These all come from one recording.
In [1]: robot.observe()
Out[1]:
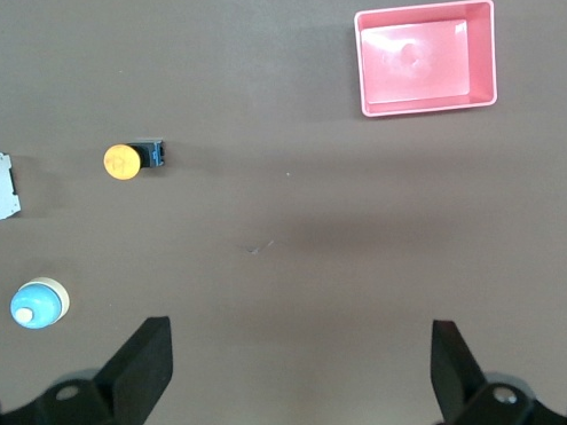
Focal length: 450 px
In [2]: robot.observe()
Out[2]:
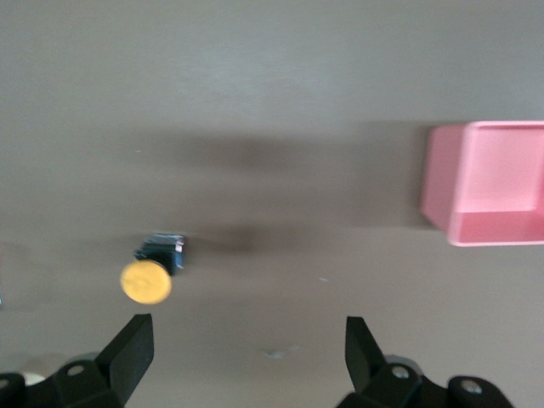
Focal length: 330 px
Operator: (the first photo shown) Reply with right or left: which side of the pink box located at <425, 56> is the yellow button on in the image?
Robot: Left.
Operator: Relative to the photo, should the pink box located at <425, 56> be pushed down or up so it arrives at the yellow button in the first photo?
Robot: Down.
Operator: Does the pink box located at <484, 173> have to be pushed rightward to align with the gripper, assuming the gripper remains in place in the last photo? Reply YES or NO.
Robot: NO.
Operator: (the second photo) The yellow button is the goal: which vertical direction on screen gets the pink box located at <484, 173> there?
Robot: Down.
